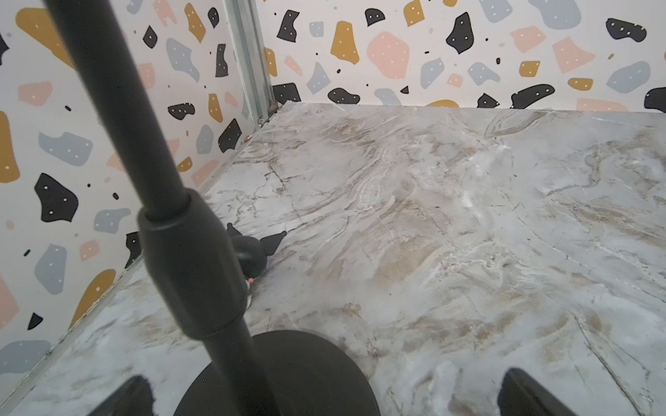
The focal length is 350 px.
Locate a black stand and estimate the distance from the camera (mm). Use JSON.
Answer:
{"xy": [187, 266], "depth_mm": 101}

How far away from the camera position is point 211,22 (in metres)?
0.453

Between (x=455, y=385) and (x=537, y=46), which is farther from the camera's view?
(x=537, y=46)

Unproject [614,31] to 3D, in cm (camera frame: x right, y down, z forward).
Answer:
(31.3, -18.5, 39.4)

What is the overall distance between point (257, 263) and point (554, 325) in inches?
7.90

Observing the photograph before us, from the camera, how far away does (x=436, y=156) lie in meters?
0.381

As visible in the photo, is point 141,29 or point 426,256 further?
point 141,29

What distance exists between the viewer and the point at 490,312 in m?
0.236

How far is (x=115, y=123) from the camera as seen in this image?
0.264 ft

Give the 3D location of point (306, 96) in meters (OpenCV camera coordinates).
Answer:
(-0.043, -0.166, 0.552)

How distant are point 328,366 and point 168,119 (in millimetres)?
333

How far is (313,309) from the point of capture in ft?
0.826

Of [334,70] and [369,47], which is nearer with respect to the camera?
[369,47]

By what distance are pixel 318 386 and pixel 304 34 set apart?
44.3cm

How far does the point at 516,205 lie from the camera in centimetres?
30.9

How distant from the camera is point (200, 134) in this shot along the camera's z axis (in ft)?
1.513

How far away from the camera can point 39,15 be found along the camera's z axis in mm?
270

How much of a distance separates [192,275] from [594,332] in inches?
9.31
